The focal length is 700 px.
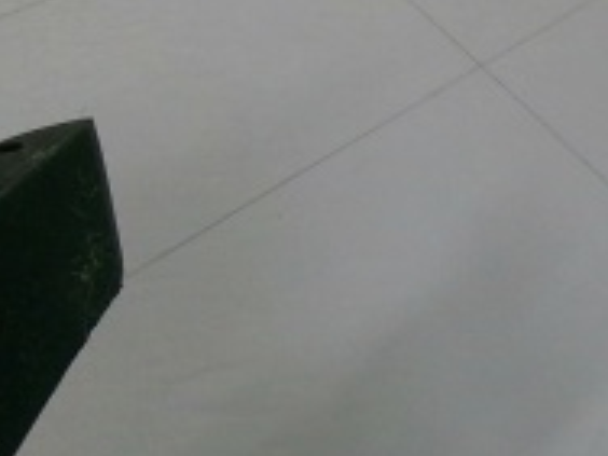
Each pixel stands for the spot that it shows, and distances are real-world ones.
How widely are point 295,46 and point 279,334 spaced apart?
0.294 feet

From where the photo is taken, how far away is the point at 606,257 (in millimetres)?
172

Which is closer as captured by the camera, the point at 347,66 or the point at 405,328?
the point at 405,328

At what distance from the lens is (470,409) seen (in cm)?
15.4

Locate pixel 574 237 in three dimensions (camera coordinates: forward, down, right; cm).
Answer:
(17.5, 0.3, 7.1)

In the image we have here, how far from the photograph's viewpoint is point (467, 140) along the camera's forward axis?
7.52 inches

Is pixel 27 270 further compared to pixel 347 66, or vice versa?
pixel 347 66

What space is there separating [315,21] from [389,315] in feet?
0.320

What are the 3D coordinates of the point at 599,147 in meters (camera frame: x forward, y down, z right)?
(0.190, -0.023, 0.085)

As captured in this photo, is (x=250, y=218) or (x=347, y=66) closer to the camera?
(x=250, y=218)

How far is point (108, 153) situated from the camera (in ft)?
0.624

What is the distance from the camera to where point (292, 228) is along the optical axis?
0.585 ft

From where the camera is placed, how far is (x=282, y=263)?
0.174 m

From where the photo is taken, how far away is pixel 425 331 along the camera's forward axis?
164 mm

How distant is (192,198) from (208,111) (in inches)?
1.10

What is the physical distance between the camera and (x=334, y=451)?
0.151 metres

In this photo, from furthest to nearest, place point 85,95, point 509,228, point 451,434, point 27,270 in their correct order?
point 85,95, point 509,228, point 451,434, point 27,270

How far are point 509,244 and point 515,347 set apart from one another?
28mm

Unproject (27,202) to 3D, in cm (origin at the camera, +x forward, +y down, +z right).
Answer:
(7.8, -0.3, -2.8)

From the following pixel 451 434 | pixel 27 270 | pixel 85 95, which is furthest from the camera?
pixel 85 95

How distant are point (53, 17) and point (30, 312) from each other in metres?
0.158

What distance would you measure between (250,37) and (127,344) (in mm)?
97

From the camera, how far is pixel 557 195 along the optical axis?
0.597ft
